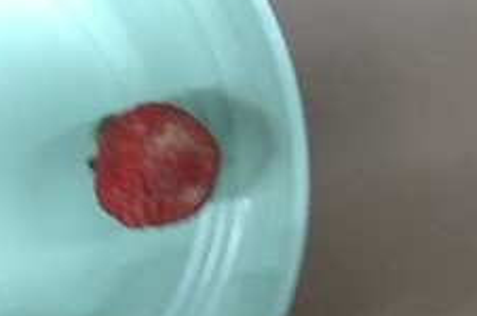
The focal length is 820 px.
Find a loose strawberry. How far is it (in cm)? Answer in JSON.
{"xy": [159, 167], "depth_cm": 18.3}
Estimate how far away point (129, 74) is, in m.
0.21
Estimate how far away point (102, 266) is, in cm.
21.5
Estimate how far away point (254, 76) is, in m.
0.19
